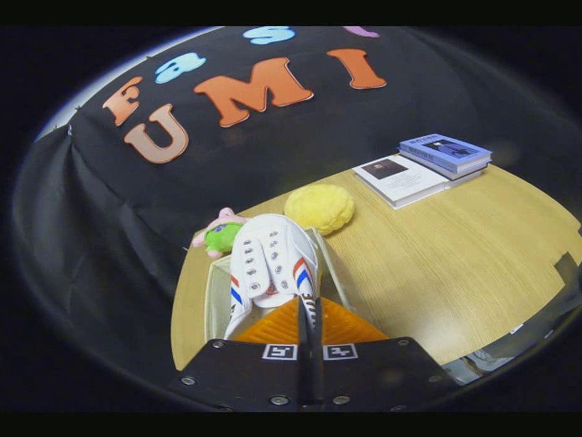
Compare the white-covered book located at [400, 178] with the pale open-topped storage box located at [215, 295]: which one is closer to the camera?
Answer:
The pale open-topped storage box sits closer.
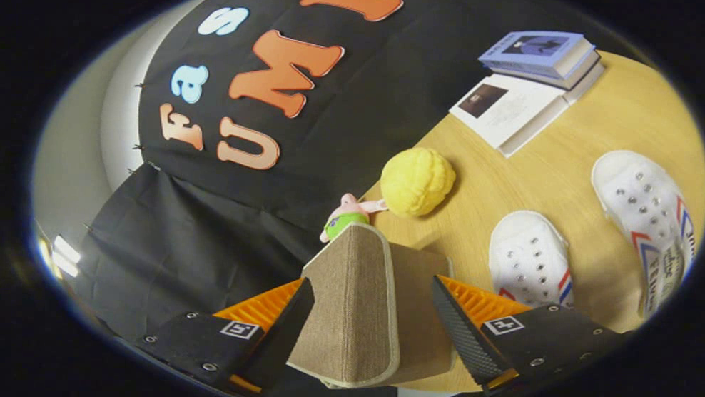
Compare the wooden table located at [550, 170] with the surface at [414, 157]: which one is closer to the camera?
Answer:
The wooden table located at [550, 170] sits closer.
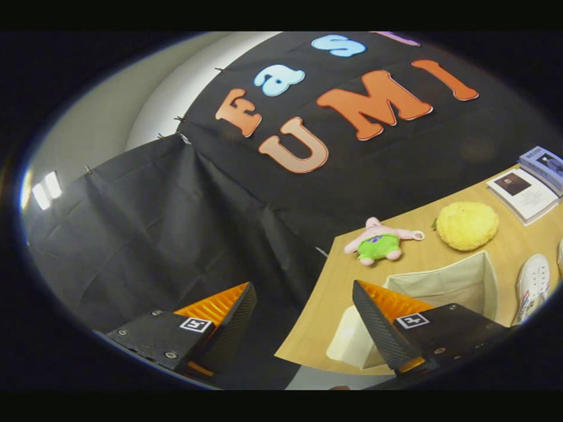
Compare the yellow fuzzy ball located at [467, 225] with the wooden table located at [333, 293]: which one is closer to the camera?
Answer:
The yellow fuzzy ball sits closer.
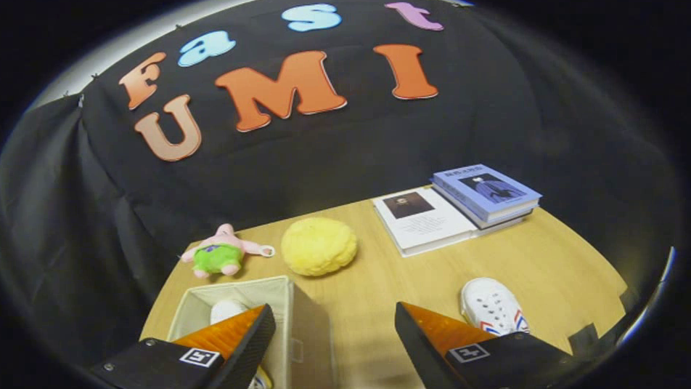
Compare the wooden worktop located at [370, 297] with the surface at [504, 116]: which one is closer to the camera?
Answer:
The wooden worktop located at [370, 297] sits closer.
